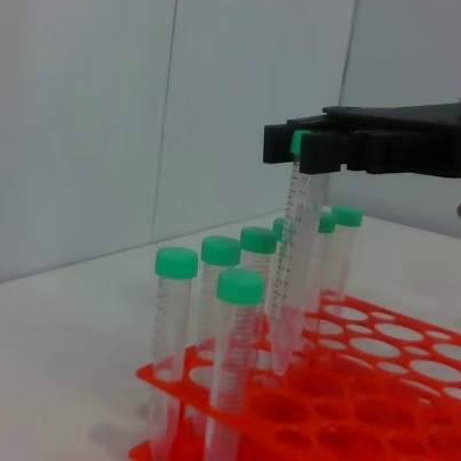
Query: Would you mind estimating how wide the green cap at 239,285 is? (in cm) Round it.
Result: 2 centimetres
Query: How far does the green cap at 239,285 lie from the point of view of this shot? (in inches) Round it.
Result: 12 inches
